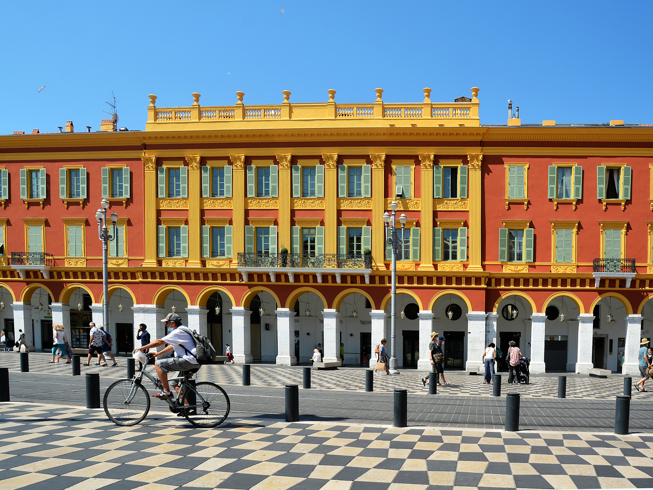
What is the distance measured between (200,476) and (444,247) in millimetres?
23761

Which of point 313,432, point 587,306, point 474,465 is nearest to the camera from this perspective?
point 474,465

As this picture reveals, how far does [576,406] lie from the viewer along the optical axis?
15.0m

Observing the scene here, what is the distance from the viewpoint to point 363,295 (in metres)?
31.7

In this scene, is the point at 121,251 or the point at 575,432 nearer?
the point at 575,432

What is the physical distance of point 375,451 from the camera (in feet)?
28.2

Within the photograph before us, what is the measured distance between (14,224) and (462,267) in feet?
90.4

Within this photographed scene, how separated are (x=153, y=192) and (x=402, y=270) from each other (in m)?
15.4

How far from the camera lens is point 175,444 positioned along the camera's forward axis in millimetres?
8750

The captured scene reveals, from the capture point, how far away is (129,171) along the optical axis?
103ft

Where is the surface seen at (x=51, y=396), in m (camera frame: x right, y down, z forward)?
(-7.38, 4.08, 14.02)

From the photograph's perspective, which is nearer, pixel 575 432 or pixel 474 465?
pixel 474 465

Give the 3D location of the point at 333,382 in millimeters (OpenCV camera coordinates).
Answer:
(273, 5463, 20592)

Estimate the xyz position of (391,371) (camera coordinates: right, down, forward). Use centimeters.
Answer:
(287, 557, 2279)

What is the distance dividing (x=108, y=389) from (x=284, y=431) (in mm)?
3358

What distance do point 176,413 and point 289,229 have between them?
20.4 m

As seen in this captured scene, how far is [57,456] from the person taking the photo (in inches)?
314

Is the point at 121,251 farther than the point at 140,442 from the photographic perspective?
Yes

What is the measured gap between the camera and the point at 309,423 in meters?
10.7

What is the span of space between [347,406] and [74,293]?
27.2 meters

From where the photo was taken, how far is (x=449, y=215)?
96.2 feet

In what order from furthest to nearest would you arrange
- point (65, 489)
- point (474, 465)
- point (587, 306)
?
point (587, 306), point (474, 465), point (65, 489)

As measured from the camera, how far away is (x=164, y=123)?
103 feet
